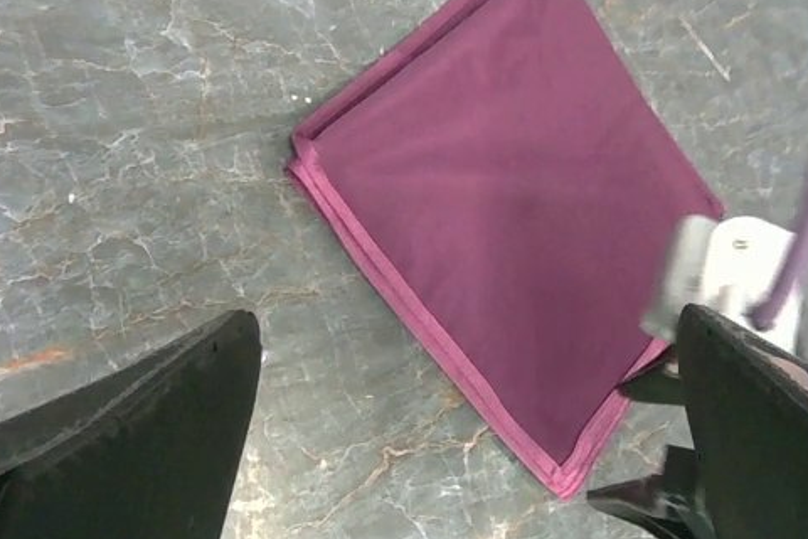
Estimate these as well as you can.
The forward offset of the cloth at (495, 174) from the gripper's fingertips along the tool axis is 0.223 m.
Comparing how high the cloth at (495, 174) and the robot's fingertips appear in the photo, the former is higher.
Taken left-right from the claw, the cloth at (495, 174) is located 0.016 m right.
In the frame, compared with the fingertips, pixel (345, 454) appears lower.
